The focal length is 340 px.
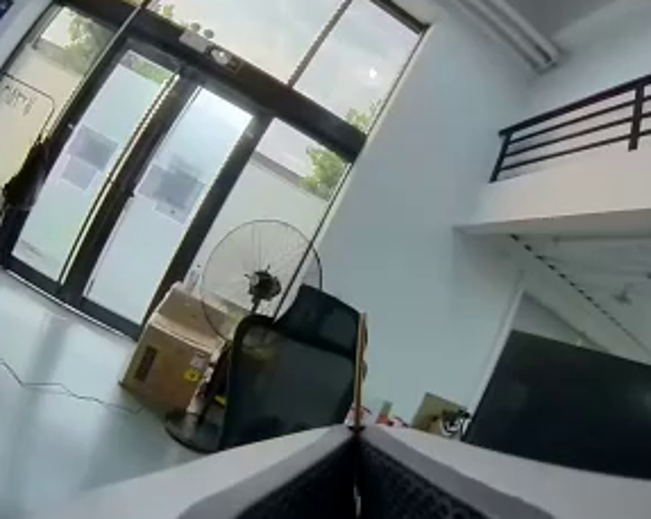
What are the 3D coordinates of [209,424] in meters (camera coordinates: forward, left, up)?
(2.035, 0.753, -1.065)

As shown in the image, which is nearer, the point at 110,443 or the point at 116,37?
the point at 110,443

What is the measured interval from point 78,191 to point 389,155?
290.1 centimetres

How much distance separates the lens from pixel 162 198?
2.916m

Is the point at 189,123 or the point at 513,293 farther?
the point at 513,293

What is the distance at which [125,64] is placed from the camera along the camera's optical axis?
276.5 cm

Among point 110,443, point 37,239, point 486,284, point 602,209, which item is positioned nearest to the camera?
point 110,443

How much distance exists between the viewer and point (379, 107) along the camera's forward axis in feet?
11.175

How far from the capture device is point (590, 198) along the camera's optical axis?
193.0cm

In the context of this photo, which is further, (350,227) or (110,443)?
(350,227)

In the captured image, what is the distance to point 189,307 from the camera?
99.11 inches

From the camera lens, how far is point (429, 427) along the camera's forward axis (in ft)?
10.281

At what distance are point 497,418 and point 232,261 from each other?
2.463 metres

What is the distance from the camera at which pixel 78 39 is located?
2.585 m

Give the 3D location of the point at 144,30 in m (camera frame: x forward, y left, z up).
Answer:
(2.747, 1.784, 2.201)

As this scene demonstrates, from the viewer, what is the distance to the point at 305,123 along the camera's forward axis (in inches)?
125.62

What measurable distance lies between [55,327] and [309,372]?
2.336 meters

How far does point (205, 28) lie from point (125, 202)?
1.878 metres

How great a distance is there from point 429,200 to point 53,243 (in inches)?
140.31

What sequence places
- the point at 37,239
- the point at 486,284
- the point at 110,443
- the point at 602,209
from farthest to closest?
the point at 486,284 → the point at 37,239 → the point at 602,209 → the point at 110,443

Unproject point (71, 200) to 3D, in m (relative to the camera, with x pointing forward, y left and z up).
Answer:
(2.689, 2.288, 0.522)

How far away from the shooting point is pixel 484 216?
2.989m

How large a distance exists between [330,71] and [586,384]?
3.631m
